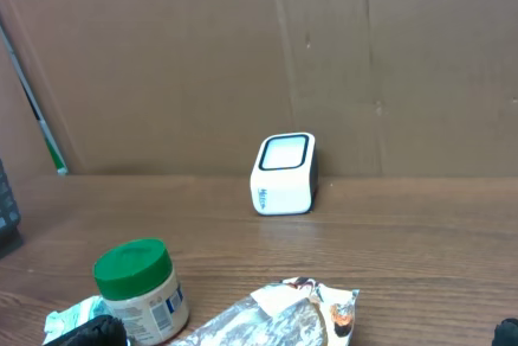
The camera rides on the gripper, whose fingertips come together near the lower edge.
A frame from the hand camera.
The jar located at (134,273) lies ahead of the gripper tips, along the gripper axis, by 19.9 cm.
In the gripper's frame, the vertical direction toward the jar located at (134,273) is down.
